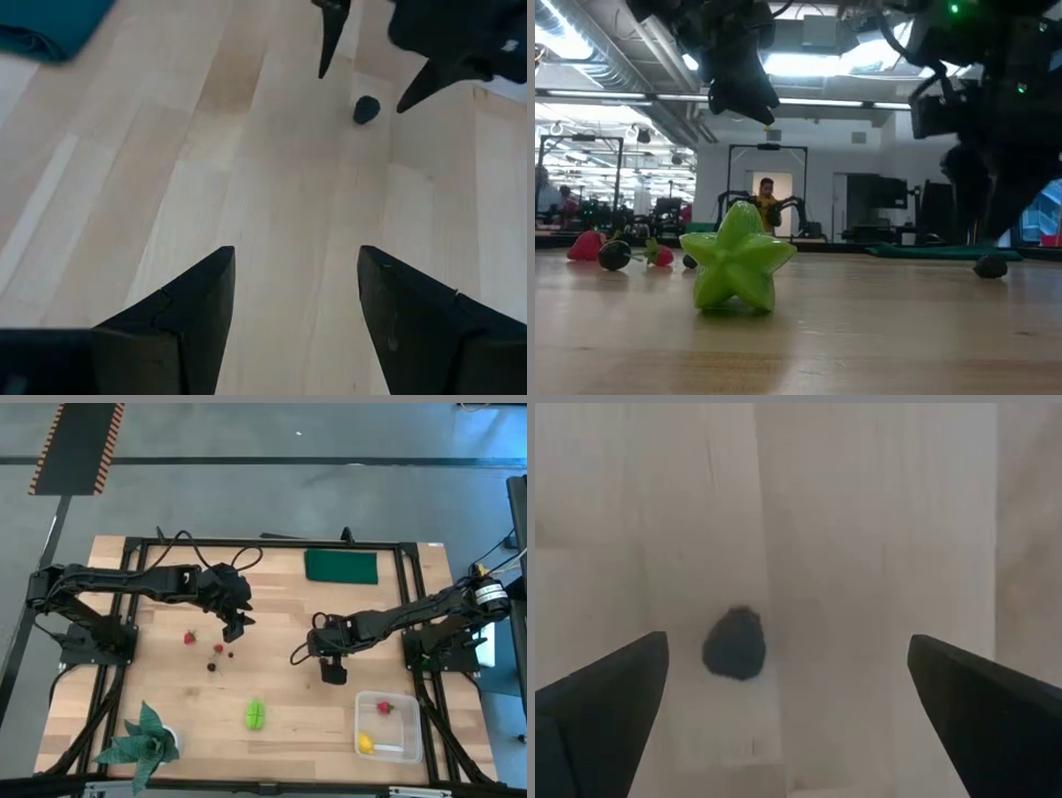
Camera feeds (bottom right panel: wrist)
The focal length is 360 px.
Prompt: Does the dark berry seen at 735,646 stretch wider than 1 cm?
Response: Yes

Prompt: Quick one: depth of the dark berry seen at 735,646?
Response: 143 mm, roughly.

